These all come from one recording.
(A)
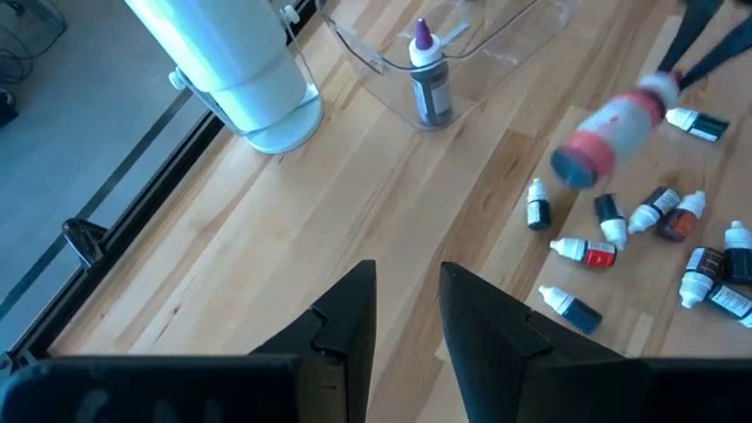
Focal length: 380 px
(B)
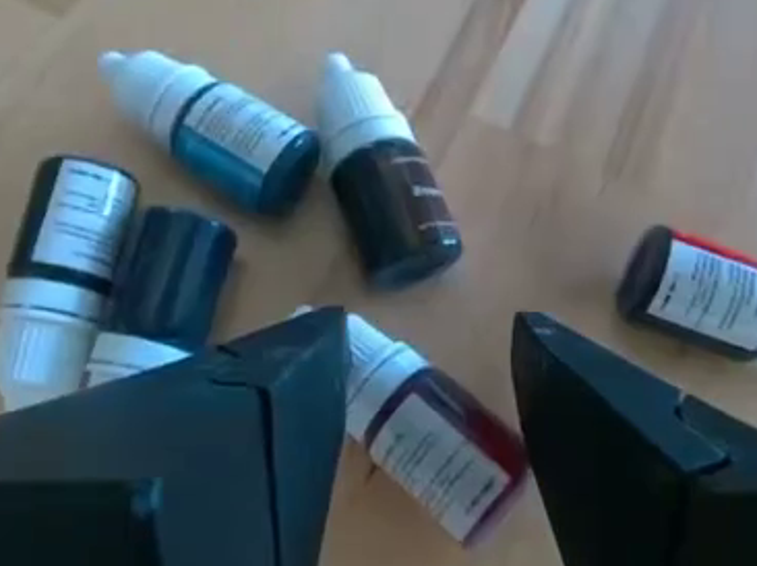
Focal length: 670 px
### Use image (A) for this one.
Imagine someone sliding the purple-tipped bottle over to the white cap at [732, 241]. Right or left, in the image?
right

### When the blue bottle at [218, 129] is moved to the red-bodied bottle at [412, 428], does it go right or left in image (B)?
right

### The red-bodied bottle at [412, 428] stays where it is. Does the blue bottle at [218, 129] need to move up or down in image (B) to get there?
down

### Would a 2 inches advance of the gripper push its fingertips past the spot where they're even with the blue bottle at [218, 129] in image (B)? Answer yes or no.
yes

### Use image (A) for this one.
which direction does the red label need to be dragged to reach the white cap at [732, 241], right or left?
right

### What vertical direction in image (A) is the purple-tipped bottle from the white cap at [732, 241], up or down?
up

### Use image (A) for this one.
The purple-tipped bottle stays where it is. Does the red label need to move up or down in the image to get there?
up

